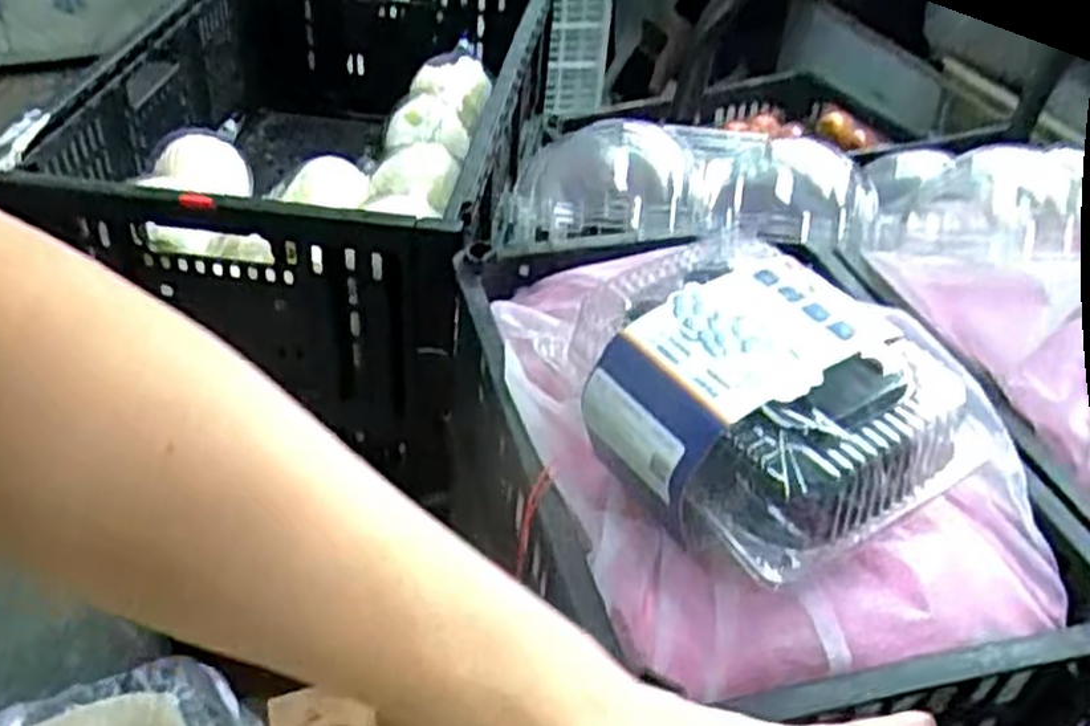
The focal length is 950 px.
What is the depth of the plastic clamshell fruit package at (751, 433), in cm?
43.1
